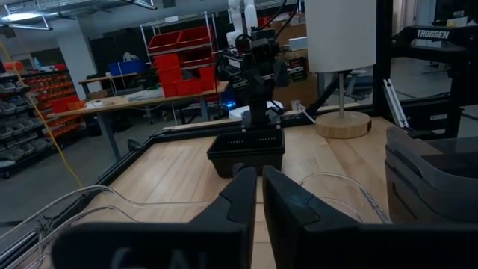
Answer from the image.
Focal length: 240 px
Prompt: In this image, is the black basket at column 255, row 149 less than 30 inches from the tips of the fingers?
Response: yes

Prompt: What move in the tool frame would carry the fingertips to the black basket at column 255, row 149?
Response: right by 0.6 inches, down by 5.0 inches and forward by 13.4 inches

